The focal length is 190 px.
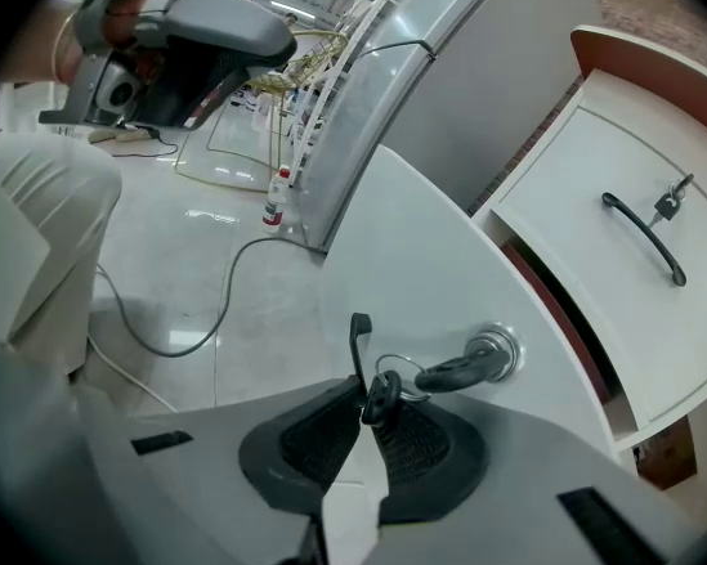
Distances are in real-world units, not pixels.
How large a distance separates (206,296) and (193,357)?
0.16 meters

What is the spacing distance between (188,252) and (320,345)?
46.2 centimetres

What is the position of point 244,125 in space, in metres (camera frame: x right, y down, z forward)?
(-1.034, -1.431, 1.373)

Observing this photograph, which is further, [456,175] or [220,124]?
[220,124]

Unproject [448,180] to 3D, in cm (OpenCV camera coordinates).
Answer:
(32.5, -35.3, 57.5)

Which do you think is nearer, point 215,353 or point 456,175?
point 215,353

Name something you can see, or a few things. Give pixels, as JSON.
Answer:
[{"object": "key", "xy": [461, 367]}]

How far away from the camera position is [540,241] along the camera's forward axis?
0.516ft

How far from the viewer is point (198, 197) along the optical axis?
0.61m

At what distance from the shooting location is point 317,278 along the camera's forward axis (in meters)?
0.64

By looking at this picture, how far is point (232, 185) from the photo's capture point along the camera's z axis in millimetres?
752

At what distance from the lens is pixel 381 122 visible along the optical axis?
1.278 feet

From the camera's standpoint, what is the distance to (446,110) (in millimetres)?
376

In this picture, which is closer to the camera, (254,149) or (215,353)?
(215,353)

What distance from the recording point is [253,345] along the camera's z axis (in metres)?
0.42

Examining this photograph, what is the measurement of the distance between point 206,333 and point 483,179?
1003 mm

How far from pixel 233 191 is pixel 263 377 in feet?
2.52

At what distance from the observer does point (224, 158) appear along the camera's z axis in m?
0.87
